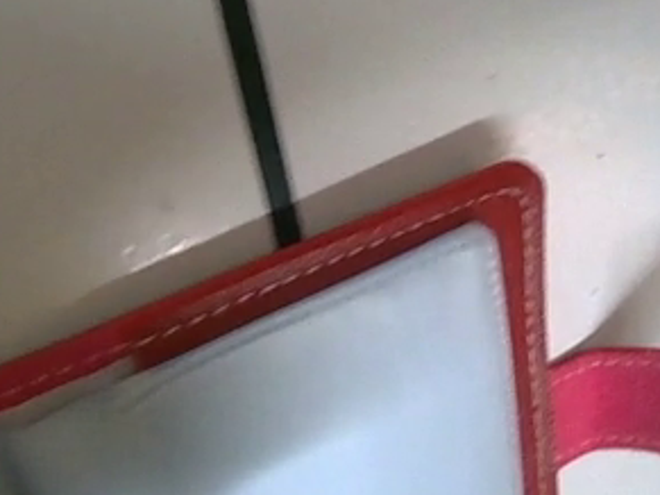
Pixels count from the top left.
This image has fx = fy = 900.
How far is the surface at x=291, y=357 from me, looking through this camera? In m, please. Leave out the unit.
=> 0.110
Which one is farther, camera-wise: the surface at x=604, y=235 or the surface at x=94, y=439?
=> surface at x=604, y=235
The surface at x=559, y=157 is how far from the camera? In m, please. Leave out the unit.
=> 0.133
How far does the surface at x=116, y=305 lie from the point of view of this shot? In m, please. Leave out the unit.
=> 0.102
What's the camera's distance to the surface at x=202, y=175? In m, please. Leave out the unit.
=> 0.103
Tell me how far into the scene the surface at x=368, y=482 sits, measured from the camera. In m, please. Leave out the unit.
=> 0.124
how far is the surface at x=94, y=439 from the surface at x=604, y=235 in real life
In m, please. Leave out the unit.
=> 0.086
